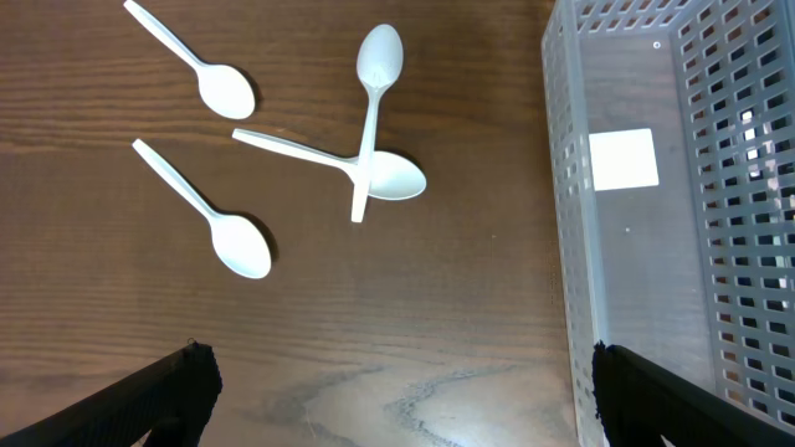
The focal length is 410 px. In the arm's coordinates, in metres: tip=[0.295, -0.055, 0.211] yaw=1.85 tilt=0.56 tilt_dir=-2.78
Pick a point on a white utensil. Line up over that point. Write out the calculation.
White utensil: at (239, 241)
Where the gripper would land: (412, 296)
Offset right in the picture ≈ -0.138 m
Offset up in the picture ≈ 0.042 m
Picture right, in the arm's axes = (cos(yaw), sin(yaw)) = (cos(1.85), sin(1.85)) = (-0.276, 0.961)
Picture up, in the arm's axes = (-sin(yaw), cos(yaw)) = (-0.961, -0.276)
Move = offset right × picture right + offset up × picture up = -0.138 × (-0.276, 0.961) + 0.042 × (-0.961, -0.276) = (-0.002, -0.144) m
Goal = tip + move = (0.295, -0.055) + (-0.002, -0.144) = (0.293, -0.199) m
Length of the move = √((-0.002)² + (-0.144)²) = 0.144 m
Lined up before moving (within 0.02 m)? 0.144 ≥ 0.02, so no
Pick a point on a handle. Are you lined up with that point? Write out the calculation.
Handle: at (164, 169)
Where the gripper would land: (412, 296)
Offset right in the picture ≈ -0.209 m
Offset up in the picture ≈ 0.103 m
Picture right, in the arm's axes = (cos(yaw), sin(yaw)) = (cos(1.85), sin(1.85)) = (-0.276, 0.961)
Picture up, in the arm's axes = (-sin(yaw), cos(yaw)) = (-0.961, -0.276)
Move = offset right × picture right + offset up × picture up = -0.209 × (-0.276, 0.961) + 0.103 × (-0.961, -0.276) = (-0.041, -0.229) m
Goal = tip + move = (0.295, -0.055) + (-0.041, -0.229) = (0.254, -0.284) m
Length of the move = √((-0.041)² + (-0.229)²) = 0.233 m
Lined up (within 0.02 m)? 0.233 ≥ 0.02, so no
